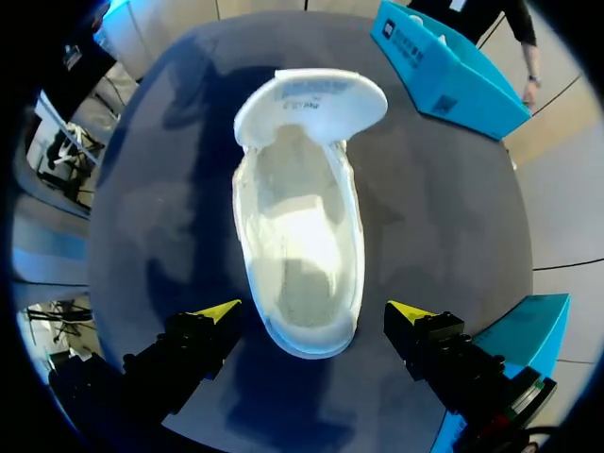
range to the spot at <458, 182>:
261 mm
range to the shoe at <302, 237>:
207 mm
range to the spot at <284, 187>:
204 mm
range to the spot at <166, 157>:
221 mm
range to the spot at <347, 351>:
204 mm
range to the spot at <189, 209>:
213 mm
